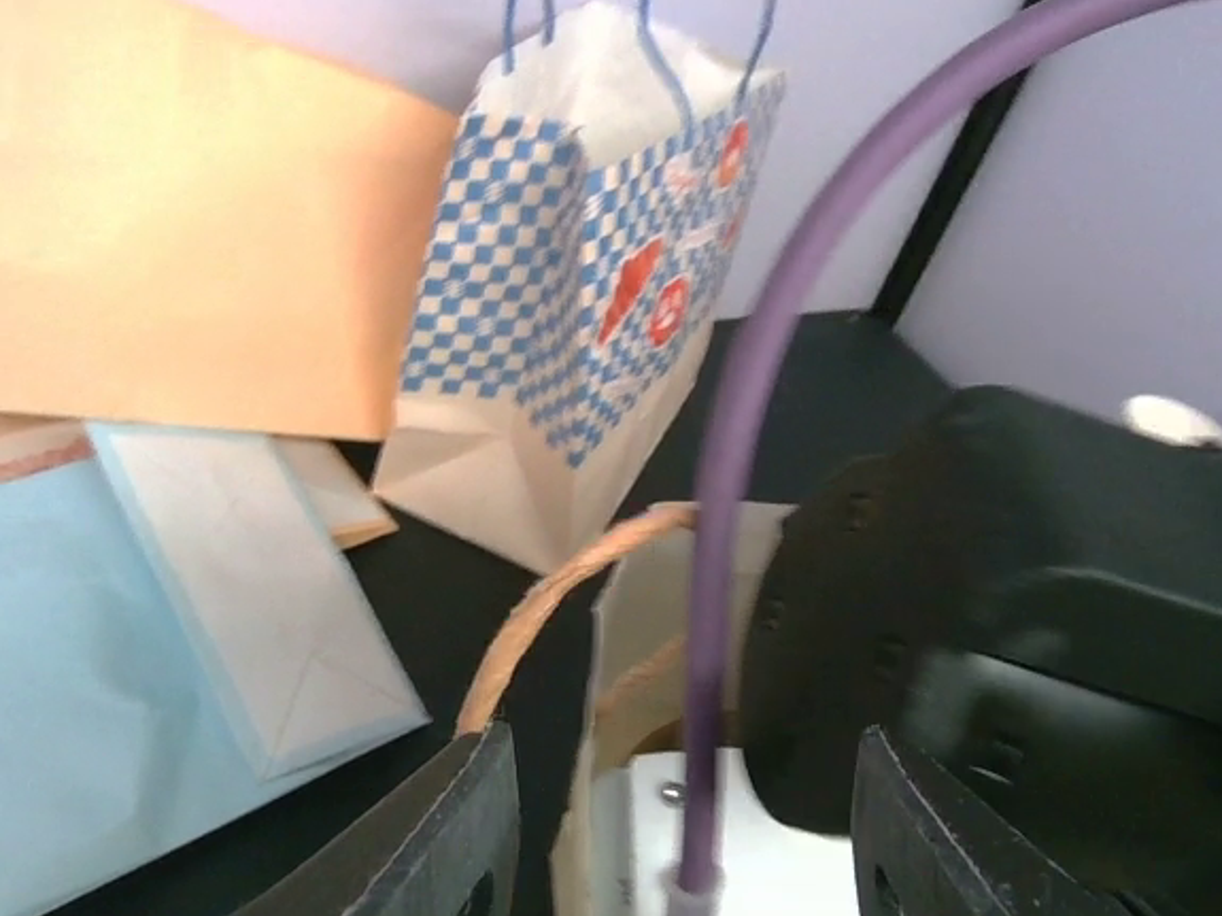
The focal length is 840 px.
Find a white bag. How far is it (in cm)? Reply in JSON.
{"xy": [611, 143], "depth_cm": 41.6}
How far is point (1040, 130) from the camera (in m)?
0.829
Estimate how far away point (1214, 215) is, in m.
0.712
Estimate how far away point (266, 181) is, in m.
0.438
